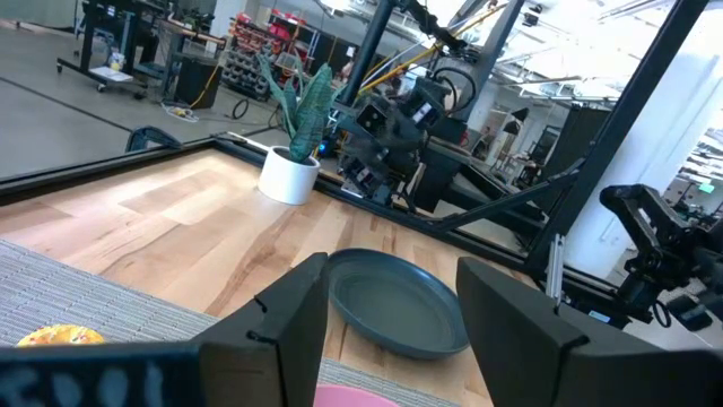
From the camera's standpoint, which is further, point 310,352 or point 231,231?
point 231,231

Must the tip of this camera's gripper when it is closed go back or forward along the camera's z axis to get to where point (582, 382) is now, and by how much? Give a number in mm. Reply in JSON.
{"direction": "back", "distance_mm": 53}

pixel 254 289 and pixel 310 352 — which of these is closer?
pixel 310 352

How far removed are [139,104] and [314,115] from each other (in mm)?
3233

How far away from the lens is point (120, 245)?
360mm

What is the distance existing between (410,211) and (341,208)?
0.170m

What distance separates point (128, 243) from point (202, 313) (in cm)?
12.4

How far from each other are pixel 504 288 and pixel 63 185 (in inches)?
20.05

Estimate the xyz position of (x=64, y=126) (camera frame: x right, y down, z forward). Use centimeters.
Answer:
(-192.9, -52.3, 232.6)

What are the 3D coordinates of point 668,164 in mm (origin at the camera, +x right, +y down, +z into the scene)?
(1394, -197, 1662)

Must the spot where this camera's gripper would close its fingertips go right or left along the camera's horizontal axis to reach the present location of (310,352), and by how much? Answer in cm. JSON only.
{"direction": "left", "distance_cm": 2.2}

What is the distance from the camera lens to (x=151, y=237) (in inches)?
15.25

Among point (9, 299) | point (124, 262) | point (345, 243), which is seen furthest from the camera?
point (345, 243)

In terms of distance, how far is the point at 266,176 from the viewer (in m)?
0.618

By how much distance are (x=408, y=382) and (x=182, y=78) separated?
3.799 metres

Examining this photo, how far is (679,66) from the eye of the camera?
1.552 m

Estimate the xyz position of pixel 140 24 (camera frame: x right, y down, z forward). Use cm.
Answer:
(-208.1, -170.0, 335.9)

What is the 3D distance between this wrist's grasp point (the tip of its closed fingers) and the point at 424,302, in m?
0.370

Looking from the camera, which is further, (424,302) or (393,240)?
(393,240)

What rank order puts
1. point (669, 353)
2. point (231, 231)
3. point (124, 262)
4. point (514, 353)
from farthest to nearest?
point (231, 231) > point (124, 262) > point (514, 353) > point (669, 353)

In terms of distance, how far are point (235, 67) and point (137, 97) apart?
1.077m

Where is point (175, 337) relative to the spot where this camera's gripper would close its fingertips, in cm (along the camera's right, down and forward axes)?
(-15.9, 8.3, 17.7)

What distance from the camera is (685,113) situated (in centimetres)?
158.5

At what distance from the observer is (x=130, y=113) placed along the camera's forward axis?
2.872 m

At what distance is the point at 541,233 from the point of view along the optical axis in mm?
694

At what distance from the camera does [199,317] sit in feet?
1.029

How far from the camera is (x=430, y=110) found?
54.1 centimetres
